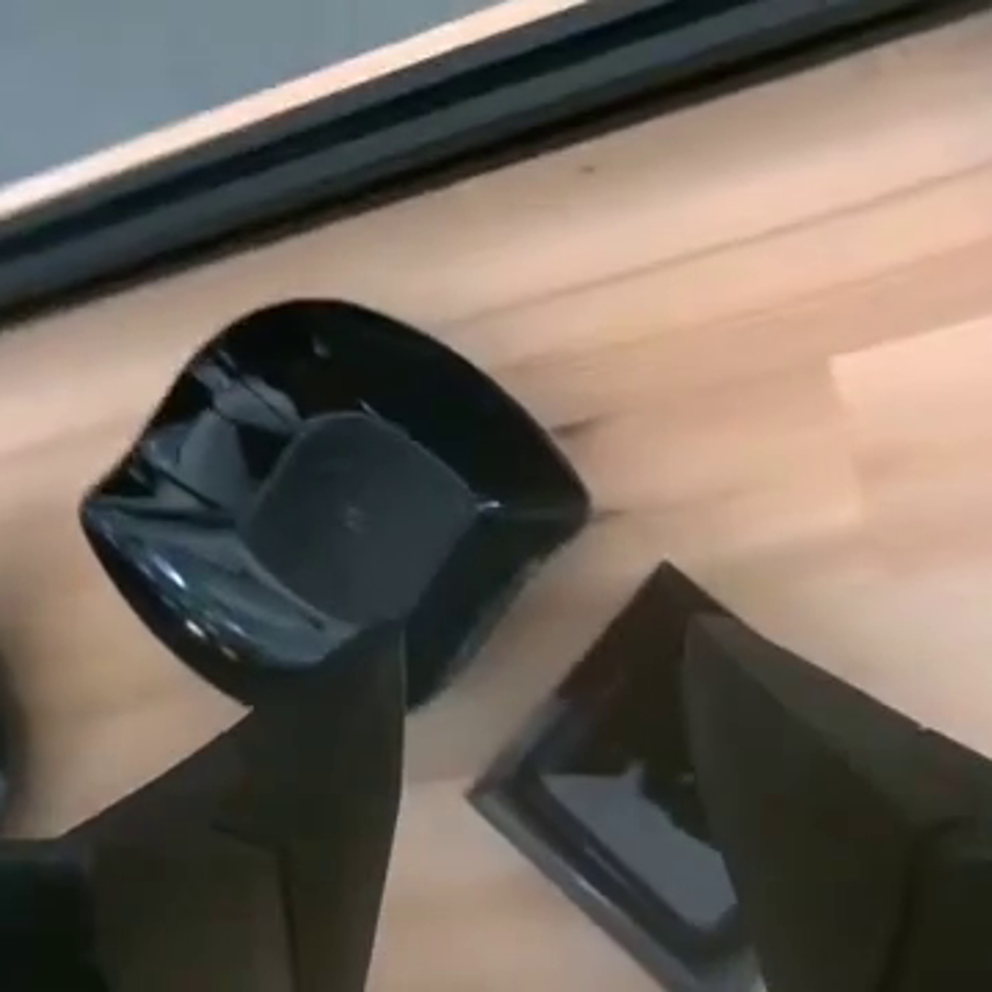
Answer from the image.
Please report the distance between the fingertips and the wavy-rimmed black dish near (x=343, y=494). Measure in centimetres. A rough figure will do. Spell it out.

Ten centimetres.

